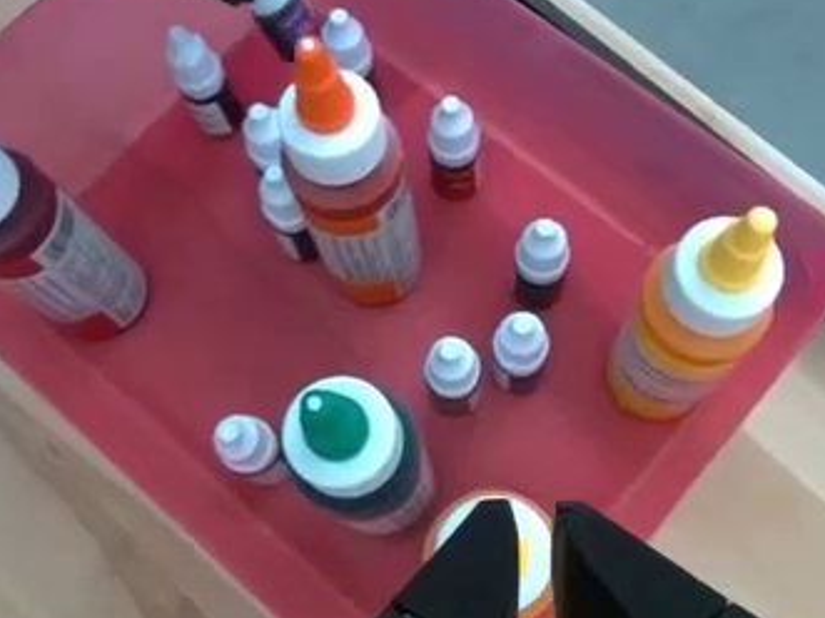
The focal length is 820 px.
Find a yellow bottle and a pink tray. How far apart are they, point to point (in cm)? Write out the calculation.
Yellow bottle: pixel (714, 282), depth ~ 19.6 cm
Pink tray: pixel (604, 163), depth ~ 29.4 cm
Difference across the image ~ 5.9 cm
Depth difference = 29.4 - 19.6 = 9.8 cm
Distance = sqrt(difference across the image**2 + depth difference**2) = sqrt(5.9**2 + 9.8**2) = 11.4 cm
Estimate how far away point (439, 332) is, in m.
0.30
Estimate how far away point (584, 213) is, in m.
0.31
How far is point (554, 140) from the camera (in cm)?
30.4
